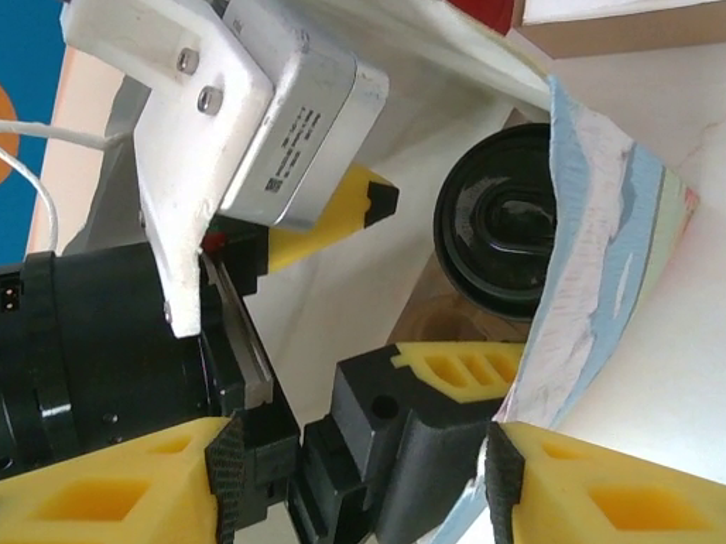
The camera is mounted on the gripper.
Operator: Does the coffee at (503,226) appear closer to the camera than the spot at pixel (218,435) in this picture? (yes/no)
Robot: No.
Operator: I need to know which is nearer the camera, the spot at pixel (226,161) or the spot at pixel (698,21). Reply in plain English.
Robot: Checking the spot at pixel (226,161) against the spot at pixel (698,21), the one with less depth is the spot at pixel (226,161).
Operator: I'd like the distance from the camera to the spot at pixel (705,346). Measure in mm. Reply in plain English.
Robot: From where the picture was taken, the spot at pixel (705,346) is about 302 mm away.
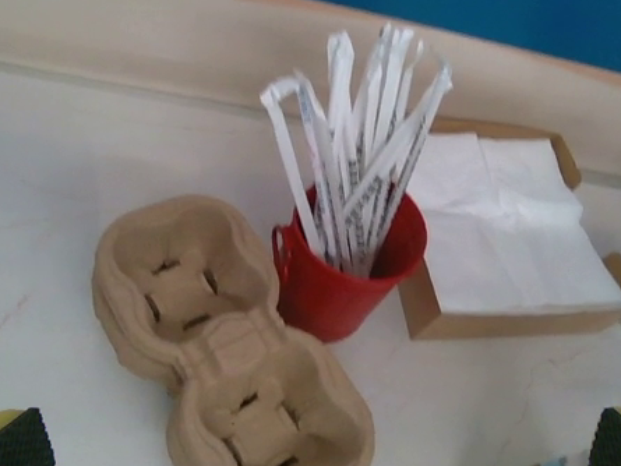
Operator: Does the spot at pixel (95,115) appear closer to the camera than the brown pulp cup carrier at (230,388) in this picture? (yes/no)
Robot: No.
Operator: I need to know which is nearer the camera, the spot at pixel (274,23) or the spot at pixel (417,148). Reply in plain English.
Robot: Checking the spot at pixel (274,23) against the spot at pixel (417,148), the one with less depth is the spot at pixel (417,148).
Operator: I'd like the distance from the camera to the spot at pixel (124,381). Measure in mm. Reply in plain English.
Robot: From where the picture was taken, the spot at pixel (124,381) is about 392 mm away.
